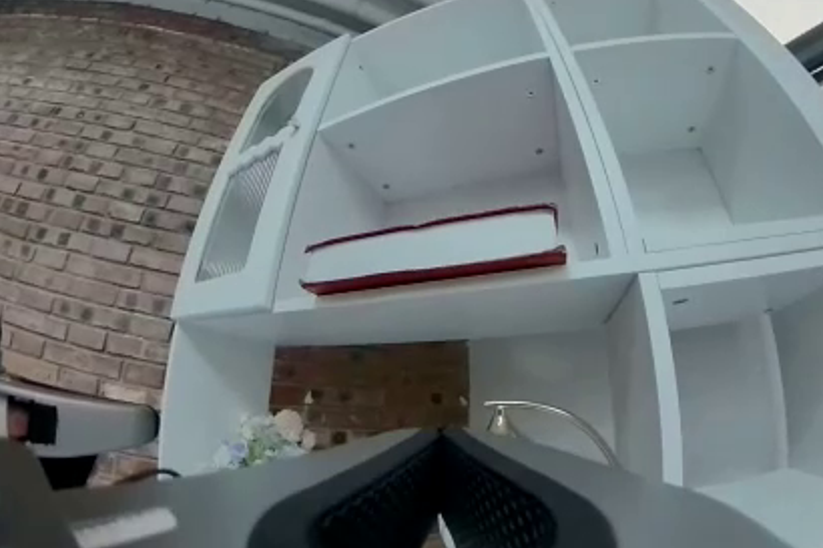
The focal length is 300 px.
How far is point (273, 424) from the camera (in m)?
0.519
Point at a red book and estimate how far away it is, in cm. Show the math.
Position in the image: (432, 251)
Opposite edges: (427, 223), (435, 281)
Span in the image = sqrt((435 - 427)^2 + (281 - 223)^2) = 59 px
True span: about 5.6 cm
Distance from the camera = focal length * true span / span in the image = 300 * 5.6 / 59 = 28.5 cm
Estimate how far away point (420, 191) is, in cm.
63.8
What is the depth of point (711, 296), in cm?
23.4
